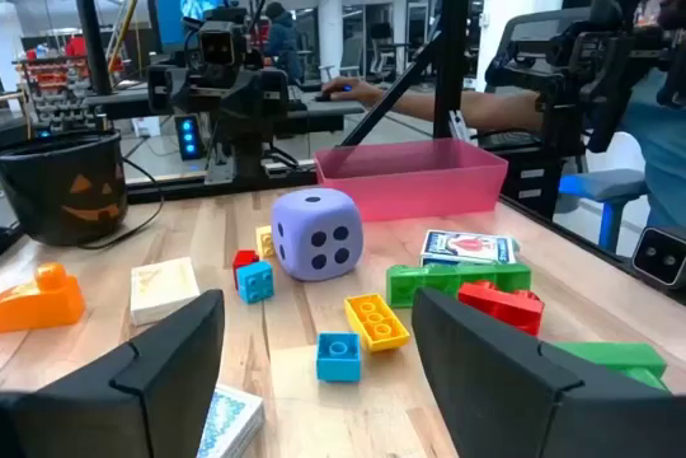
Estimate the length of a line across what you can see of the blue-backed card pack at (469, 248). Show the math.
Real size ≈ 9.1 cm
Opposite edges: (423, 248), (515, 248)
Size in pixels = 515 − 423 = 92 px
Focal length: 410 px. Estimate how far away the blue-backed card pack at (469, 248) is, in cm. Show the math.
Distance = focal length × real size / size in pixels = 410 × 9.1 / 92 = 40.6 cm
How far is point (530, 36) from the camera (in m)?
1.658
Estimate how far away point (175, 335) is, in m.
0.077
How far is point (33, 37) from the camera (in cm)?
452.3
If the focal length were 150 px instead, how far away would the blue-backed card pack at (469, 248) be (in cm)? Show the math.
Distance = focal length × real size / size in pixels = 150 × 9.1 / 92 = 14.8 cm
